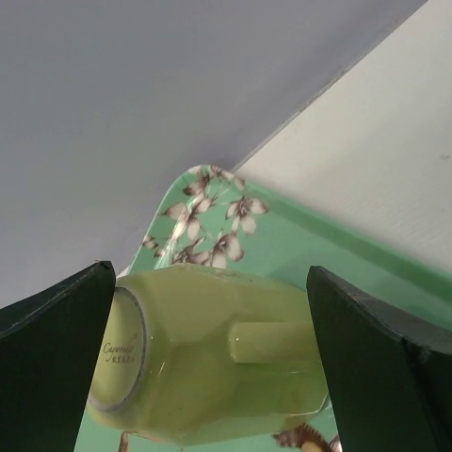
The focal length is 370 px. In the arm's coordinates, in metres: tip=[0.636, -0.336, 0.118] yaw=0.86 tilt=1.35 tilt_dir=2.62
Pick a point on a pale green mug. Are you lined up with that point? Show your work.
Pale green mug: pixel (204, 347)
Going straight down, the gripper lands at: (208, 272)
Error right in the image ~ 0.008 m
Error up in the image ~ -0.030 m
Image right, in the arm's axes = (cos(yaw), sin(yaw)) = (cos(0.86), sin(0.86)) = (0.652, 0.758)
Image up, in the arm's axes = (-sin(yaw), cos(yaw)) = (-0.758, 0.652)
Move = error right * image right + error up * image up = 0.008 * (0.652, 0.758) + (-0.030) * (-0.758, 0.652) = (0.028, -0.013) m
Target = tip + move = (0.636, -0.336) + (0.028, -0.013) = (0.664, -0.349) m
Length of the move = sqrt(0.028**2 + (-0.013)**2) = 0.031 m
Lined up (within 0.02 m)? 0.031 >= 0.02, so no
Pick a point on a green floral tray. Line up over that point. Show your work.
Green floral tray: pixel (298, 234)
Going straight down, the gripper lands at: (208, 272)
Error right in the image ~ -0.006 m, after correcting for the viewing angle (in raw pixels, the point is right of the landing spot)
Error up in the image ~ 0.045 m
Image right, in the arm's axes = (cos(yaw), sin(yaw)) = (cos(0.86), sin(0.86)) = (0.652, 0.758)
Image up, in the arm's axes = (-sin(yaw), cos(yaw)) = (-0.758, 0.652)
Move = error right * image right + error up * image up = -0.006 * (0.652, 0.758) + 0.045 * (-0.758, 0.652) = (-0.038, 0.025) m
Target = tip + move = (0.636, -0.336) + (-0.038, 0.025) = (0.598, -0.311) m
Length of the move = sqrt((-0.038)**2 + 0.025**2) = 0.045 m
Lined up before the move (within 0.02 m)? 0.045 >= 0.02, so no
